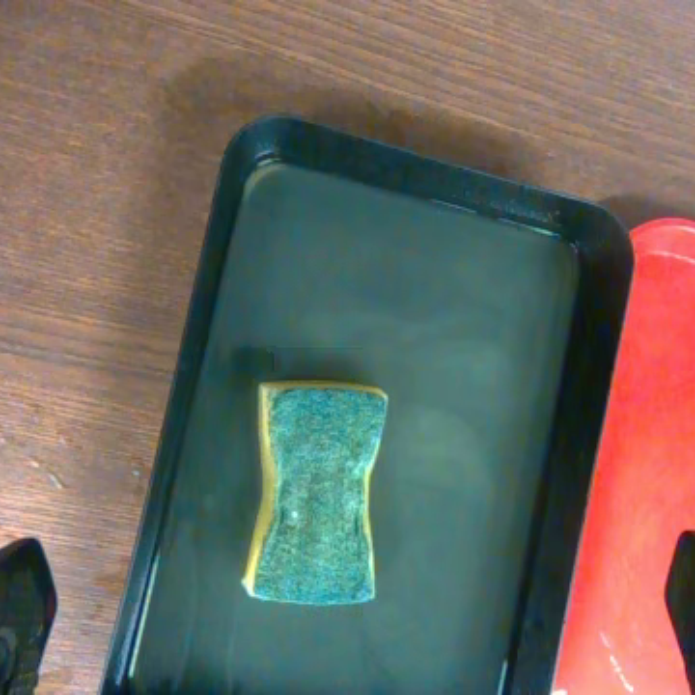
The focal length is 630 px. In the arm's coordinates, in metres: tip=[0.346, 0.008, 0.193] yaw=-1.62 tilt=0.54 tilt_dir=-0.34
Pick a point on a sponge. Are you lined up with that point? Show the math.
Sponge: pixel (321, 416)
Where the gripper would land: (290, 452)
Error right in the image ≈ 0.013 m
Error up in the image ≈ 0.016 m
Image right, in the arm's axes = (cos(yaw), sin(yaw)) = (cos(-1.62), sin(-1.62)) = (-0.049, -0.999)
Image up, in the arm's axes = (-sin(yaw), cos(yaw)) = (0.999, -0.049)
Move = error right × image right + error up × image up = 0.013 × (-0.049, -0.999) + 0.016 × (0.999, -0.049) = (0.015, -0.014) m
Target = tip + move = (0.346, 0.008) + (0.015, -0.014) = (0.361, -0.006) m
Distance to move = √(0.015² + (-0.014)²) = 0.021 m
Lined up (within 0.02 m)? 0.021 ≥ 0.02, so no
